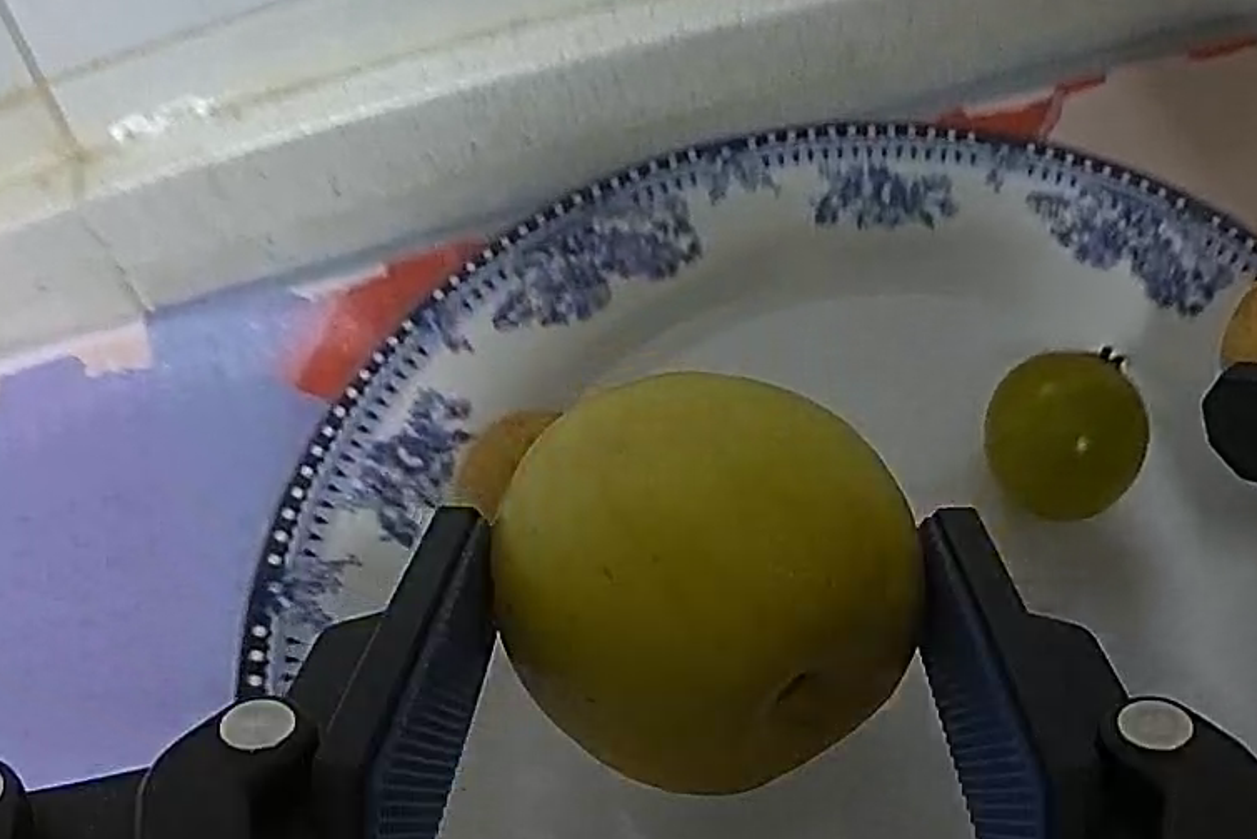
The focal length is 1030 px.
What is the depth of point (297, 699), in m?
0.08
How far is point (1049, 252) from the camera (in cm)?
19.9
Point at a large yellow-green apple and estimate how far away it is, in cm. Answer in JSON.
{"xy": [701, 547], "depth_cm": 10.0}
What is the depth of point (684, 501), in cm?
10.3
